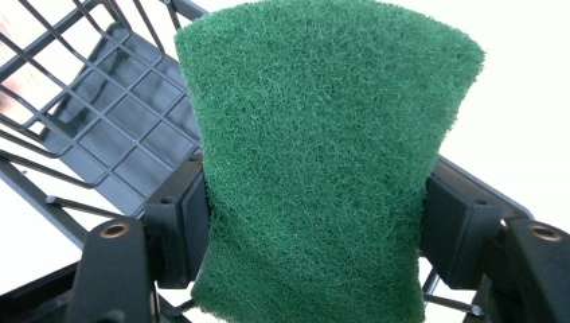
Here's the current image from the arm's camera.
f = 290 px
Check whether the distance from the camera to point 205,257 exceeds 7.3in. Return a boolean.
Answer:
false
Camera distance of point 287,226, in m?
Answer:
0.08m
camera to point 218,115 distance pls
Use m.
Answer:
0.08m
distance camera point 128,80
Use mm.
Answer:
190mm
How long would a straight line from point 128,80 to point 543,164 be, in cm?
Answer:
30cm
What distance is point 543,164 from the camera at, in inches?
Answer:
8in
